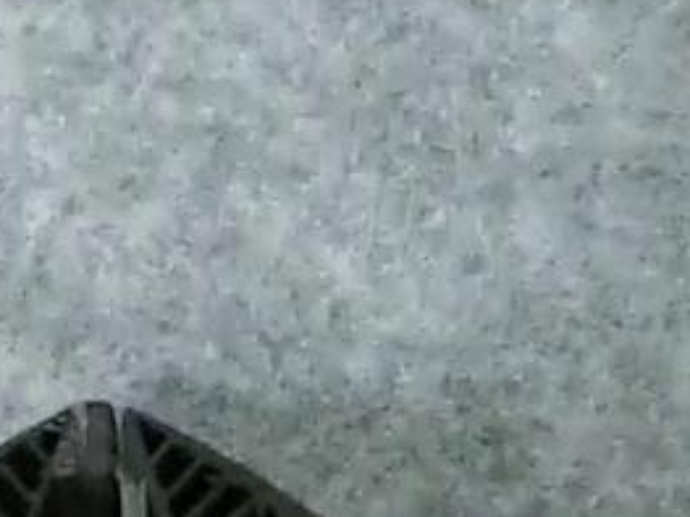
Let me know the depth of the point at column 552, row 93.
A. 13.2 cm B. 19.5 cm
A
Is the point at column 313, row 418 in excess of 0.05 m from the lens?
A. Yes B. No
A
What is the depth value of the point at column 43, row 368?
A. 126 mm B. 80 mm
A
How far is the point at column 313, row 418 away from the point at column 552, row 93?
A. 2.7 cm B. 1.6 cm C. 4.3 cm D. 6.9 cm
C
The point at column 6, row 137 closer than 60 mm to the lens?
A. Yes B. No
B
